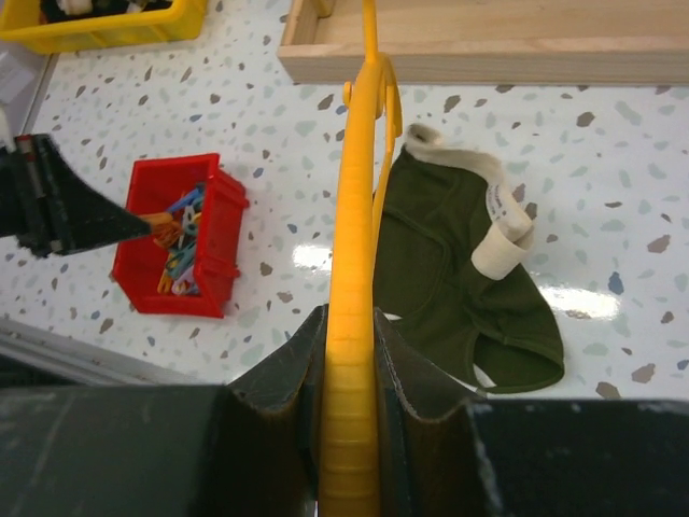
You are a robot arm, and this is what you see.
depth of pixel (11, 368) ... 0.568 m
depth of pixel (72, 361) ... 0.567 m
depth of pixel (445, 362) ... 0.411 m
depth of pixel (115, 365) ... 0.544 m
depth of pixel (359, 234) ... 0.113 m
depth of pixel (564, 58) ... 0.414 m
